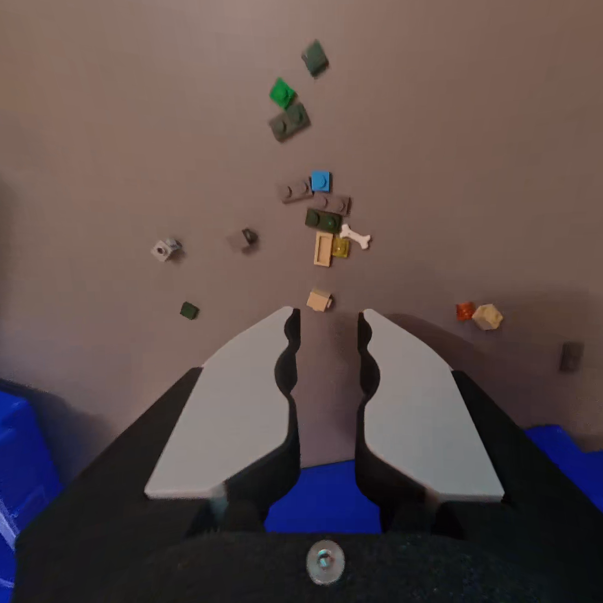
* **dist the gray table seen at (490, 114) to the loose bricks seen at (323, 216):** 7.8 cm
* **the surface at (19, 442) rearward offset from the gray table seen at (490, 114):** 9.1 cm
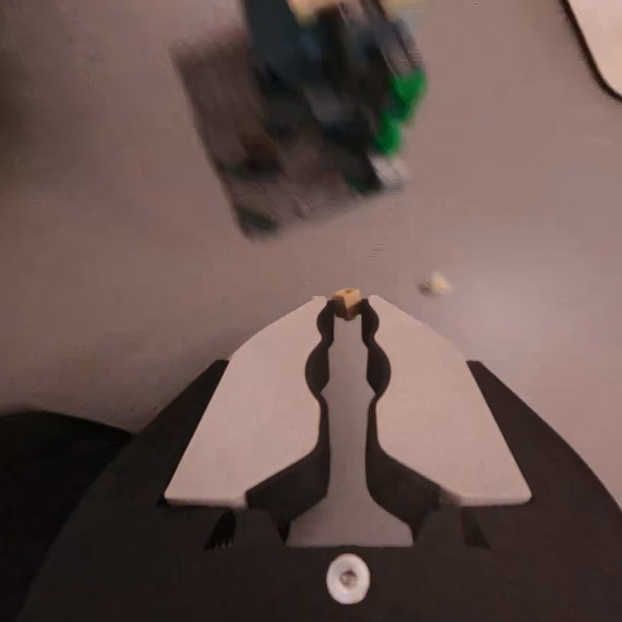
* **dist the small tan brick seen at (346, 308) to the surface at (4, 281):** 19.2 cm
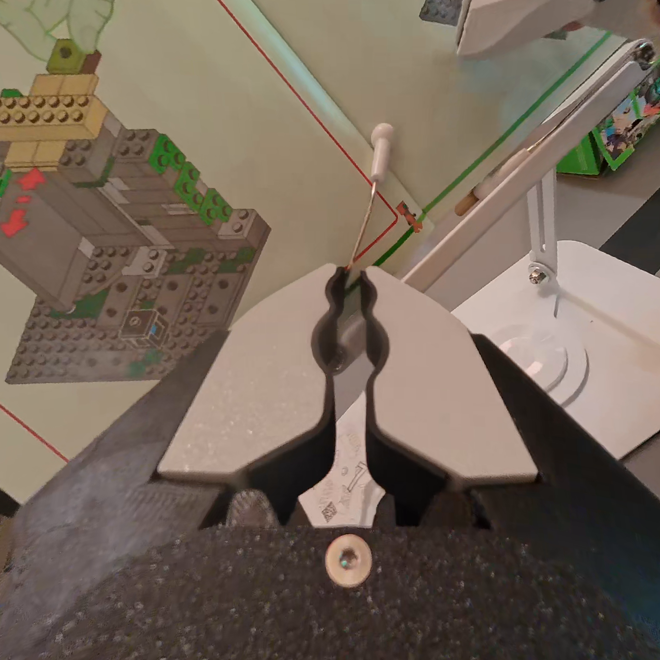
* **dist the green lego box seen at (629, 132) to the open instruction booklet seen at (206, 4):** 38.4 cm
